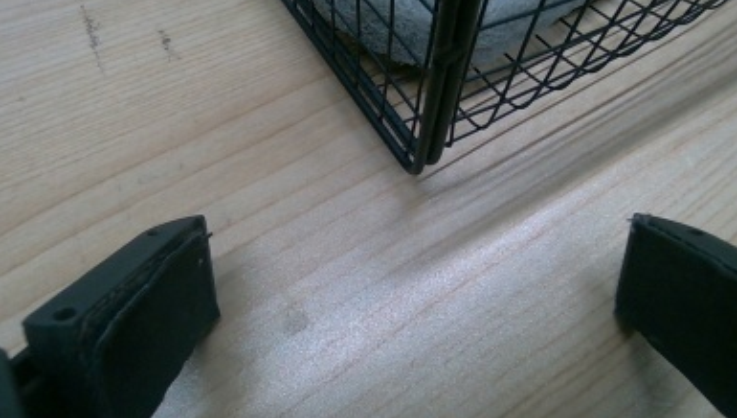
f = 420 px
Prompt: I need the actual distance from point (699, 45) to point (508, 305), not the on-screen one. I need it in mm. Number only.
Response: 116

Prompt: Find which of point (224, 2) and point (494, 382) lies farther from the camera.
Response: point (224, 2)

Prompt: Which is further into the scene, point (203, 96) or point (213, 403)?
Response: point (203, 96)

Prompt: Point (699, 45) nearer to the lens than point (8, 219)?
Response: no

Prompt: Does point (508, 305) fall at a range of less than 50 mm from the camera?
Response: no

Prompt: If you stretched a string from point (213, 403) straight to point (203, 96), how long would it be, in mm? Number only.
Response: 87

